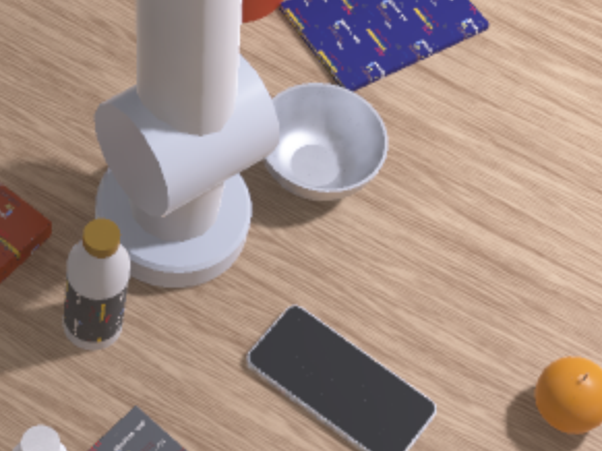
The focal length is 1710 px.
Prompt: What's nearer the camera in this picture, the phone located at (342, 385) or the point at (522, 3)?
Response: phone located at (342, 385)

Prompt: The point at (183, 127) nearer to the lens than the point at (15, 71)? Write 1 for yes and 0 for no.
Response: 1

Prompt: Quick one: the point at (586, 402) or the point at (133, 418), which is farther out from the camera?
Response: point at (586, 402)

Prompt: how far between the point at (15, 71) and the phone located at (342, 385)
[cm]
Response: 44

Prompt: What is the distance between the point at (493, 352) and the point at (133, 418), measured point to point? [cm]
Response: 50

